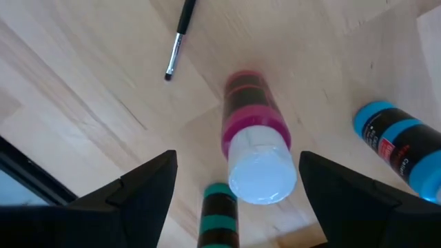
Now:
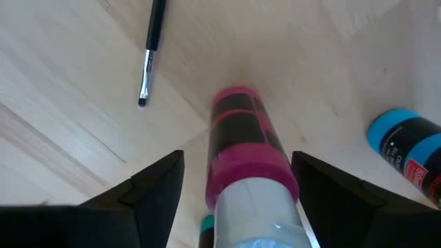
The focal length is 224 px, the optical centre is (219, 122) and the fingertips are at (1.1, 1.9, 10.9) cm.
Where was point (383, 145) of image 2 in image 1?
[365, 128]
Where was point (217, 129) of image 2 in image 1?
[231, 98]
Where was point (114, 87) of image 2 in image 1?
[145, 62]
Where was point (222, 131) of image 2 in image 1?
[236, 97]
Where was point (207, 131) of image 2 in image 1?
[220, 106]
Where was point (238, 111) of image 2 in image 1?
[248, 86]
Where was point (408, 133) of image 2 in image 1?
[384, 119]
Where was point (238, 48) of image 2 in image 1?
[252, 39]
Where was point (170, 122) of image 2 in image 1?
[189, 96]
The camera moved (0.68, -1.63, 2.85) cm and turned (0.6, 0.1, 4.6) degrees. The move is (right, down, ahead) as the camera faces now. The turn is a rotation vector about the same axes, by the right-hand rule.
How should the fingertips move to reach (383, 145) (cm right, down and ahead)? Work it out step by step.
Match in image 1: (365, 128)
Lens distortion: small
With the camera's turn undone = (365, 128) rotated by (-0.6, -0.1, -4.6) degrees = (365, 119)
Parallax in y = 119 - 145 = -26 px
Pixels from centre = 119 - 122 = -3 px
Depth = (focal length × move down - pixels from centre × move ahead) / parallax = (224 × (-1.63) - (-3) × 2.85) / (-26) = (-365.12 - (-8.55)) / (-26) = -356.57 / (-26) = 13.7 cm
Right of the camera = (x - centre x) × depth / focal length = (383 - 219) × 13.7 / 224 = 10.0 cm
Down from the camera = (y - centre y) × depth / focal length = (145 - 122) × 13.7 / 224 = 1.4 cm
Offset = (right, down, depth) - fingertips = (10.0, 1.4, 13.7) - (1.1, 1.9, 10.9) = (8.9, -0.5, 2.8) cm
Is that point where the fingertips would close? no
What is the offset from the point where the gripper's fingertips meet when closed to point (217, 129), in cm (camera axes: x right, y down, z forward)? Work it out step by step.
Match in image 1: (231, 98)
Lens distortion: small
With the camera's turn undone = (231, 98) rotated by (-0.6, -0.1, -4.6) degrees = (229, 100)
Parallax in y = 100 - 129 = -29 px
Pixels from centre = 100 - 122 = -22 px
Depth = (focal length × move down - pixels from centre × move ahead) / parallax = (224 × (-1.63) - (-22) × 2.85) / (-29) = (-365.12 - (-62.7)) / (-29) = -302.42 / (-29) = 10.4 cm
Right of the camera = (x - centre x) × depth / focal length = (217 - 219) × 10.4 / 224 = -0.1 cm
Down from the camera = (y - centre y) × depth / focal length = (129 - 122) × 10.4 / 224 = 0.3 cm
Offset = (right, down, depth) - fingertips = (-0.1, 0.3, 10.4) - (1.1, 1.9, 10.9) = (-1.2, -1.6, -0.5) cm
Is that point where the fingertips would close? maybe
